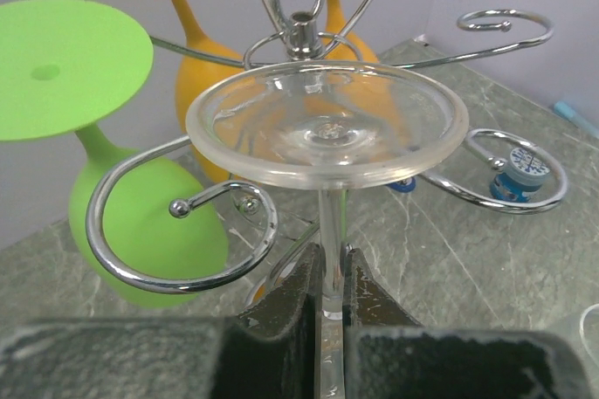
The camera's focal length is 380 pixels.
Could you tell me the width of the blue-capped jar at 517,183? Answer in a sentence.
Width-wise, the blue-capped jar at 517,183 comes in at 54mm.
